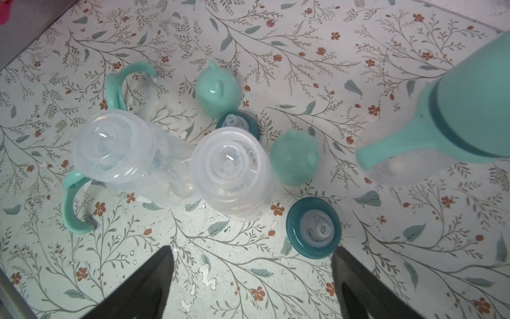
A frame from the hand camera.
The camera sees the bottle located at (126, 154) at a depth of 5 inches.
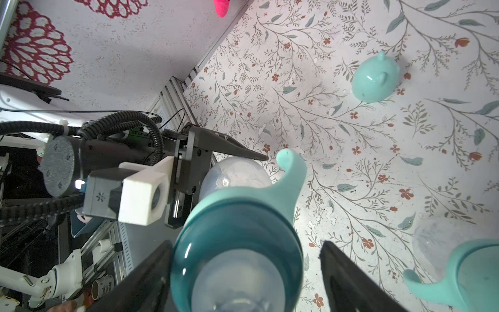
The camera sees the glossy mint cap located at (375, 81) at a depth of 11 inches.
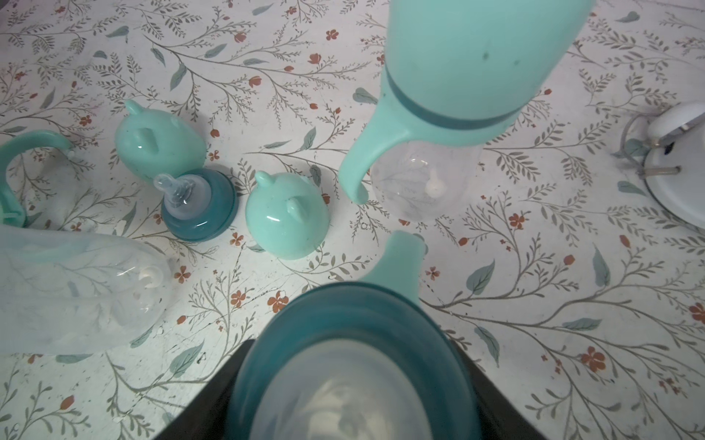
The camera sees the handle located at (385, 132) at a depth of 5 inches.
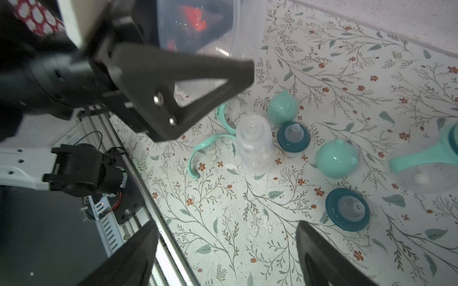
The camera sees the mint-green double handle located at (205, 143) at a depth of 16 inches.
